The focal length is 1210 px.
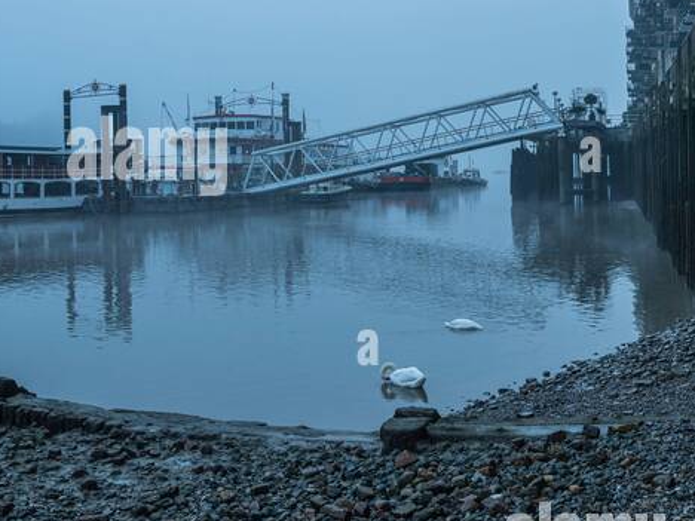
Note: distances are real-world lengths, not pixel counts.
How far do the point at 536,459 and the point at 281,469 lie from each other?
1.53 metres

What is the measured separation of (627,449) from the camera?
280 inches

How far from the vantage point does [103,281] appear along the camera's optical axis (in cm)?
3314

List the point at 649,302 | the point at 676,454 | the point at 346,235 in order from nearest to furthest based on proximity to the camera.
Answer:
1. the point at 676,454
2. the point at 649,302
3. the point at 346,235

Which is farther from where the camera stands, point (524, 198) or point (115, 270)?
point (524, 198)

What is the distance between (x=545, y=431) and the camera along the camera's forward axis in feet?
25.6

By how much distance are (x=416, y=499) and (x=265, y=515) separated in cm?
81

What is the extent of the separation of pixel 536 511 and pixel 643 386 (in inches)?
300

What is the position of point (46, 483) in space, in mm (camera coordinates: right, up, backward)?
(-1948, -1453, -7692)

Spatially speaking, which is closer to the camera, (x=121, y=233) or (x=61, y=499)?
(x=61, y=499)

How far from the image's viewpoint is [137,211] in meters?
65.6

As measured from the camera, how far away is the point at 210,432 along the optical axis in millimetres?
8807

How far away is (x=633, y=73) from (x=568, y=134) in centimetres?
1559

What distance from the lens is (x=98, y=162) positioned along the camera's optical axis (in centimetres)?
6765

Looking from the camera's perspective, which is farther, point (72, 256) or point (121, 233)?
point (121, 233)

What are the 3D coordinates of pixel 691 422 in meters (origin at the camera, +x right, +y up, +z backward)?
(2.02, -0.96, -7.70)

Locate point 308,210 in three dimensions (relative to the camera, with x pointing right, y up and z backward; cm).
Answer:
(-266, 328, -7915)

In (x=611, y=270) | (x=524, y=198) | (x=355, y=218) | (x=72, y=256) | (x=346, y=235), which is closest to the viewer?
(x=611, y=270)

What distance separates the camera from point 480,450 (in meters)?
7.50

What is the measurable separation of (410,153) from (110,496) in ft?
167

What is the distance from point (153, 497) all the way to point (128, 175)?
60155mm

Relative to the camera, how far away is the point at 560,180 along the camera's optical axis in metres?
70.8

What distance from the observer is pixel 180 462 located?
809 cm
